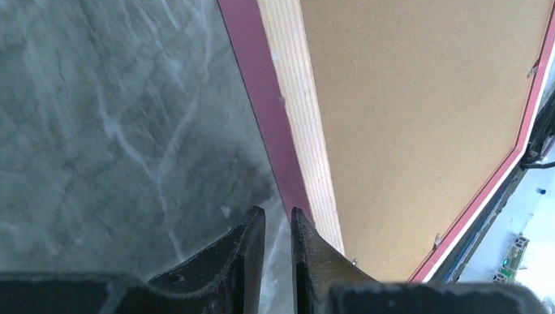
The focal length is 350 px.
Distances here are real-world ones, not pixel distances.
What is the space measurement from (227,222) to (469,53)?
20.0 cm

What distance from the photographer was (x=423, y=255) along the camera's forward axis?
1.038ft

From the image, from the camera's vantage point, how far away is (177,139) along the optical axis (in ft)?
0.383

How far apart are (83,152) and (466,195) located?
0.347 m

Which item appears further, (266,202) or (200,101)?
(266,202)

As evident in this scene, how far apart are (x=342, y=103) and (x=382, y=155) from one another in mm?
56

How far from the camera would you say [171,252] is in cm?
13.1

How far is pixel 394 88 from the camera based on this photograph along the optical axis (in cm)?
18.7

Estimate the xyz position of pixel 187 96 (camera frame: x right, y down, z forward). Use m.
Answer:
(-0.029, -0.019, 0.114)

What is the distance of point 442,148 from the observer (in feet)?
0.847

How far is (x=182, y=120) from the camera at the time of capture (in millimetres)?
116

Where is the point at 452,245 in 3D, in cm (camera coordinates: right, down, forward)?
(17.7, 8.9, 34.1)

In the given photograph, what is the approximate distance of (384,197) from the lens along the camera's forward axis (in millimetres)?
219

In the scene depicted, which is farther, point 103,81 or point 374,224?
point 374,224

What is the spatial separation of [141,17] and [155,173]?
0.154 feet

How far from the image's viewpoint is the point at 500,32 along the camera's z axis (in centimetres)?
25.7

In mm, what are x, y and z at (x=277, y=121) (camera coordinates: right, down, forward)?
(0, -13, 127)

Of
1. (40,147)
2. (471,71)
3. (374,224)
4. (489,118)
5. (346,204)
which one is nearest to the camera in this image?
(40,147)

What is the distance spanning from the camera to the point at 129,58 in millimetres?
99

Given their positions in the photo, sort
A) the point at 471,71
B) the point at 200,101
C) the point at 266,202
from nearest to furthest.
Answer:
the point at 200,101, the point at 266,202, the point at 471,71

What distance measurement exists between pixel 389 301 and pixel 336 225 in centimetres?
13.7

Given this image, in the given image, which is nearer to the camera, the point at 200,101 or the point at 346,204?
the point at 200,101

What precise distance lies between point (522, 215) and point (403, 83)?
2.503ft
